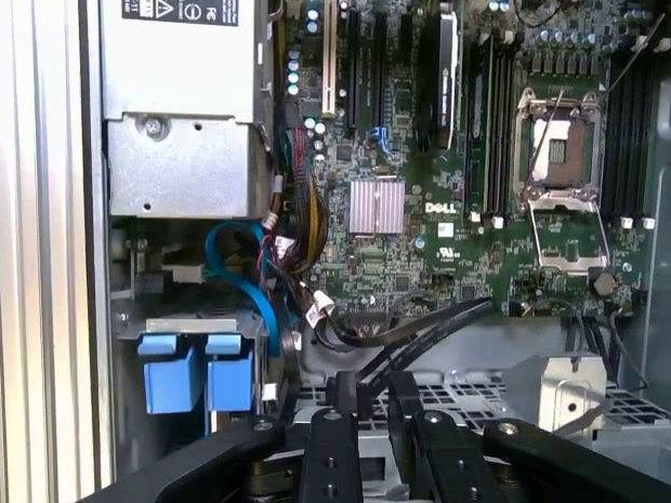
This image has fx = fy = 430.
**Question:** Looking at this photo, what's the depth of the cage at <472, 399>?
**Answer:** It's roughly 343 mm from the lens.

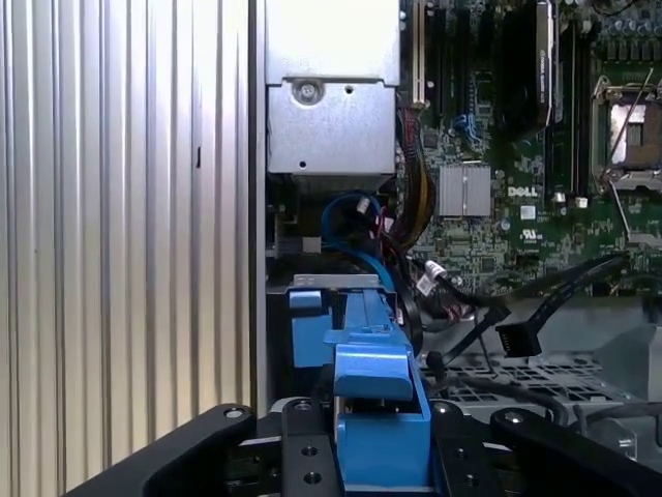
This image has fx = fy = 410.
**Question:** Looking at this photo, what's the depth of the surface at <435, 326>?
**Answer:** It's roughly 347 mm from the lens.

